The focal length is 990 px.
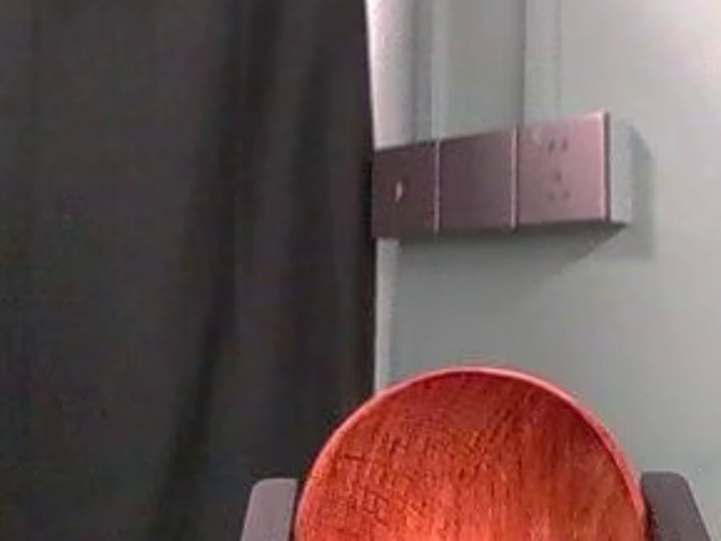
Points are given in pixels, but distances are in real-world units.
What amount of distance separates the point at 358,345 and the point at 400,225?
125 millimetres

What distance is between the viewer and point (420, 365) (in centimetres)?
94.5

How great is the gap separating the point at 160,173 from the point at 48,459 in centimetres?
25.9

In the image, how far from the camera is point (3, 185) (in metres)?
0.819

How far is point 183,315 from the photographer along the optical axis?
90.1 cm

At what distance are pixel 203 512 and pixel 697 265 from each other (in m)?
0.483

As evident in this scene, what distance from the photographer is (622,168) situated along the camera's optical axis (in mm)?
772

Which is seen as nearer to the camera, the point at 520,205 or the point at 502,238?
the point at 520,205

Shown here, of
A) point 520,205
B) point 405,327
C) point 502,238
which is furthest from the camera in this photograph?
point 405,327

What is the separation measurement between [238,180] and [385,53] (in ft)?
0.646

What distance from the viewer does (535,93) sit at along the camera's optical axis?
0.849 m

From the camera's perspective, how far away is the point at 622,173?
77.2 centimetres

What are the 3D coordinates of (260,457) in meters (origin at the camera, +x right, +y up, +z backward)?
(-0.090, -0.168, -0.924)

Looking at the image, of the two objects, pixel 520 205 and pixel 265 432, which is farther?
pixel 265 432

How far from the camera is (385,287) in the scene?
3.181 ft

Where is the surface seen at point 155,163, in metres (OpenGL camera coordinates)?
(-0.182, 0.097, -0.882)

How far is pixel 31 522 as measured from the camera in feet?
2.774

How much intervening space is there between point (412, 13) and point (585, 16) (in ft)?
0.663

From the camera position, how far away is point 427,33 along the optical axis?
37.08 inches

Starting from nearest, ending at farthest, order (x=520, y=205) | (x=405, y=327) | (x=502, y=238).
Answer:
(x=520, y=205), (x=502, y=238), (x=405, y=327)

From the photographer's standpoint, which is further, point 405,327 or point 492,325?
point 405,327

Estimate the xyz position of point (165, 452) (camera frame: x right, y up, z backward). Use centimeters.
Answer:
(-17.1, -15.8, -89.8)

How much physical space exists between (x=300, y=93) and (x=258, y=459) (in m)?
0.344
